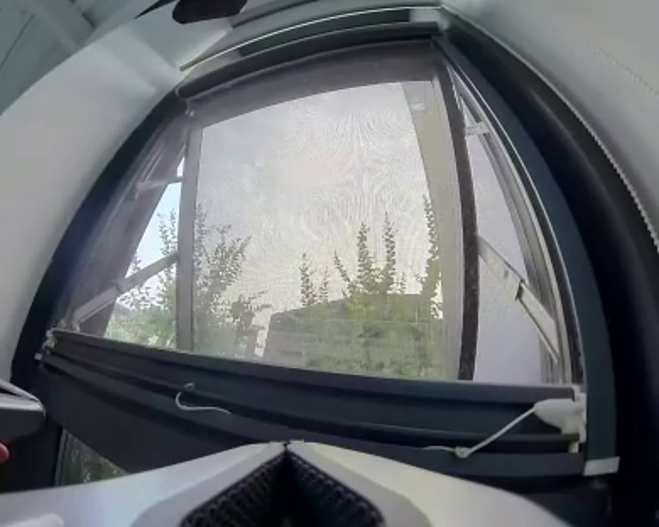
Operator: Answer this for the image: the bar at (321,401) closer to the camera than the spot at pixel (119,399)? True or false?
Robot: true
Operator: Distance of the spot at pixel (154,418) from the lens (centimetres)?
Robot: around 16.8 centimetres
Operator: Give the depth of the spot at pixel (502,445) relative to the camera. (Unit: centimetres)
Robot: around 12.2 centimetres
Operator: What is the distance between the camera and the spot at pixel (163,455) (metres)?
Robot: around 0.151 metres
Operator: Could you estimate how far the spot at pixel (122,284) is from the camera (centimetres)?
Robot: around 44.4 centimetres
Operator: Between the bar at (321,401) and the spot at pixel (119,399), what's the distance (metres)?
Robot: around 0.216 metres
